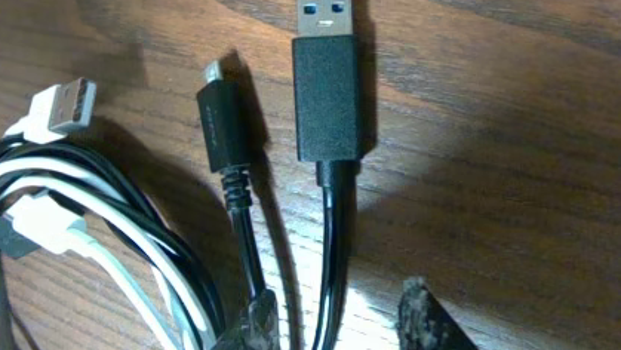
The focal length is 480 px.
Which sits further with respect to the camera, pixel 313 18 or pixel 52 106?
pixel 52 106

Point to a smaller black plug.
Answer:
[223,120]

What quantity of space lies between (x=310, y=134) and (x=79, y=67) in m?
0.080

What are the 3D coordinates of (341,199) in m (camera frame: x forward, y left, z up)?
(0.111, -0.007, -0.006)

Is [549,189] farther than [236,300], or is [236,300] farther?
[236,300]

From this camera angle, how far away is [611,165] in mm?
91

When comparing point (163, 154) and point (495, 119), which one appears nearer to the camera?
point (495, 119)

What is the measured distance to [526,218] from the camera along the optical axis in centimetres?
9.8

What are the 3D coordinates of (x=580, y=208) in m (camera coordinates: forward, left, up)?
(0.094, -0.054, -0.007)

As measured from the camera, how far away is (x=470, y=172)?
0.334 feet

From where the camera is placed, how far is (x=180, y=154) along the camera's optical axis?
0.131 m

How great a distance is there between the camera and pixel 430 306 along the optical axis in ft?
0.277

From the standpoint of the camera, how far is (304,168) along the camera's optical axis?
0.384 ft

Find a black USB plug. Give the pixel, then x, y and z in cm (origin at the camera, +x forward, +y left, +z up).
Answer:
[335, 77], at (10.5, -0.6, 2.1)

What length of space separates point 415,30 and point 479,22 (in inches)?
0.53

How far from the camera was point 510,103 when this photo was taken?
97 mm

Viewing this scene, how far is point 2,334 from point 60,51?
98 millimetres

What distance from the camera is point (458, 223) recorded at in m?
0.104

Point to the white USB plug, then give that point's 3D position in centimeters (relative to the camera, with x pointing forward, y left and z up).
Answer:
(61, 109), at (13.3, 6.8, 1.8)

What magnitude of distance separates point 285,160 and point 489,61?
2.06 inches
